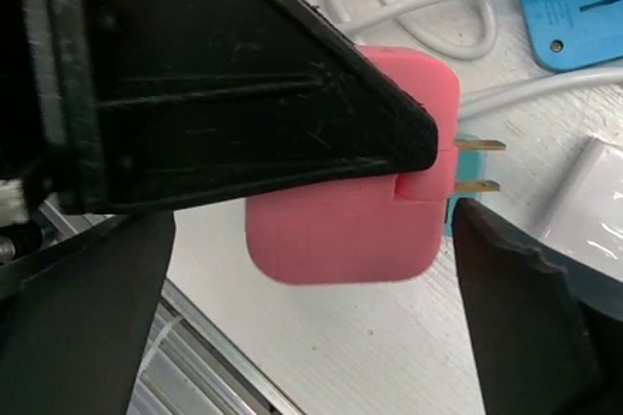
How far forward until the jaws are level with the white adapter at 622,218?
=> 5.2 cm.
In the left-right direction, how far is the pink plug adapter at 370,229 from the fingers?
=> 1.6 cm right.
distance from camera to the pink plug adapter at 370,229?
=> 15.0 cm.
